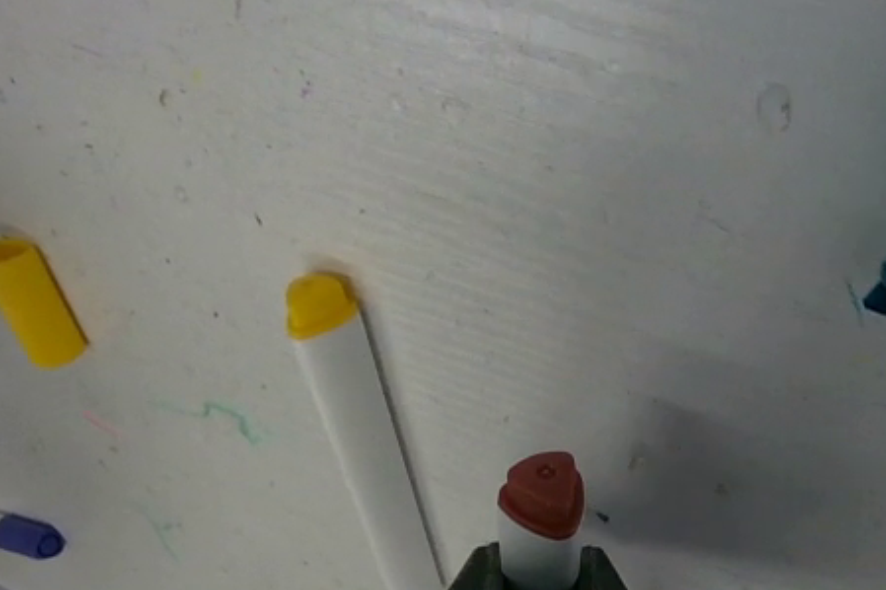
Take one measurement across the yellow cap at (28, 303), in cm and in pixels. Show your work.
Actual size: about 1.4 cm
Edges: (4, 319), (56, 286)
Size in pixels = sqrt((56 - 4)^2 + (319 - 286)^2) = 62 px
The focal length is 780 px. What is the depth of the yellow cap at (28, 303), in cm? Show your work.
Depth = focal length * actual size / size in pixels = 780 * 1.4 / 62 = 17.6 cm
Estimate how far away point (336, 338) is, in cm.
14.1
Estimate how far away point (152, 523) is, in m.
0.26
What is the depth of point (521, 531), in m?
0.12
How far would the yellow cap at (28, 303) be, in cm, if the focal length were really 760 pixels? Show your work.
Depth = focal length * actual size / size in pixels = 760 * 1.4 / 62 = 17.2 cm
